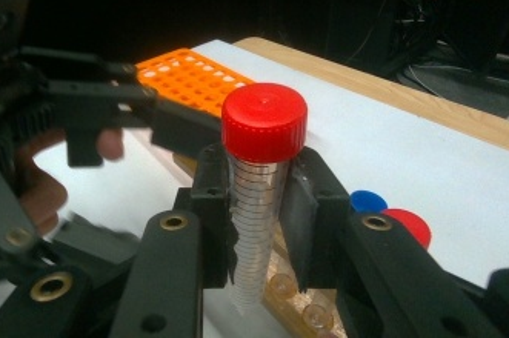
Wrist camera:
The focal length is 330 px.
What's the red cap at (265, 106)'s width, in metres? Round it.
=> 0.02 metres
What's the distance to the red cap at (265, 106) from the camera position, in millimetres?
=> 71 millimetres
